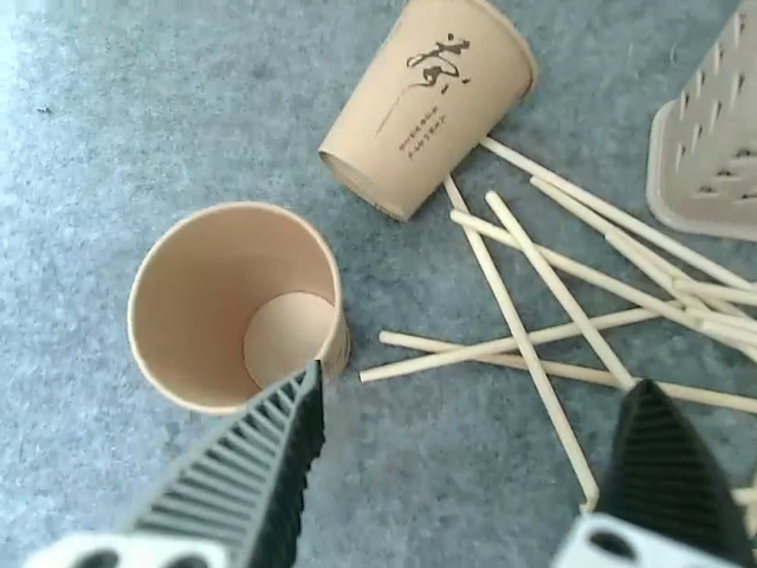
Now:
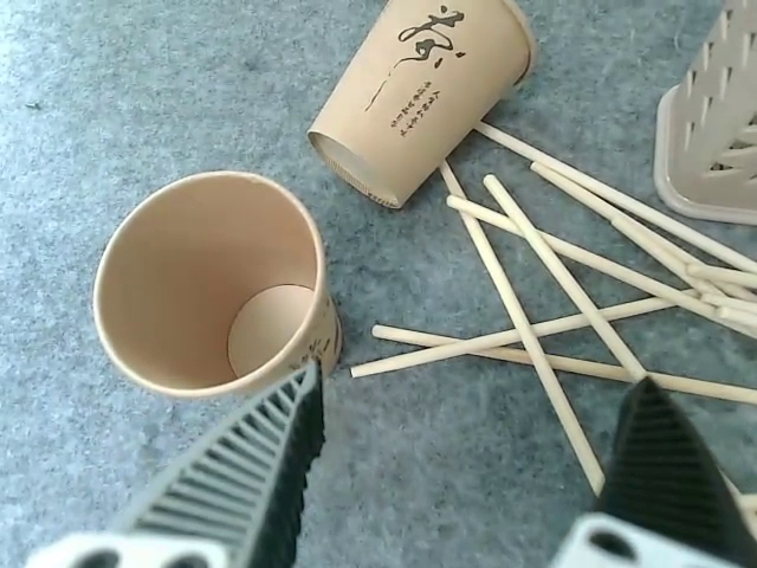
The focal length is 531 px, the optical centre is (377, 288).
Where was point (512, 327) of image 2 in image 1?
[510, 334]
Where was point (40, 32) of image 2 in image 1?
[47, 33]
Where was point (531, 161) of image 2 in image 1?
[531, 175]
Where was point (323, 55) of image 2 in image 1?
[329, 62]
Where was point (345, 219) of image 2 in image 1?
[353, 228]
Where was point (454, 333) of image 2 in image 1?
[456, 339]
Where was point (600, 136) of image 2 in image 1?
[596, 150]
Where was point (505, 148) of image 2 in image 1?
[506, 161]
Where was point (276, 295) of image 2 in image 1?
[287, 302]
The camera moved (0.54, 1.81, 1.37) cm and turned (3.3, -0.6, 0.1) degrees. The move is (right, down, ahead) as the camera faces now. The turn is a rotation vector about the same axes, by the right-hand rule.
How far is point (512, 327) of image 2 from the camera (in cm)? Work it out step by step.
Match in image 1: (510, 334)
Lens distortion: small
Corrected for the turn = (510, 334) rotated by (-3.3, 0.6, -0.1) degrees = (517, 365)
Disparity in y = 365 - 327 = 38 px
Pixels from centre = 365 - 288 = 77 px
Depth = (focal length * move down - pixels from centre * move ahead) / disparity = (531 * 1.81 - 77 * 1.37) / 38 = (961.11 - 105.49) / 38 = 855.62 / 38 = 22.5 cm
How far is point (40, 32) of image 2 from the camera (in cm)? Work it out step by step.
Match in image 1: (47, 33)
Lens distortion: small
Corrected for the turn = (47, 33) rotated by (-3.3, 0.6, -0.1) degrees = (62, 72)
Disparity in y = 72 - 32 = 40 px
Pixels from centre = 72 - 288 = -216 px
Depth = (focal length * move down - pixels from centre * move ahead) / disparity = (531 * 1.81 - (-216) * 1.37) / 40 = (961.11 - (-295.92)) / 40 = 1257.03 / 40 = 31.4 cm
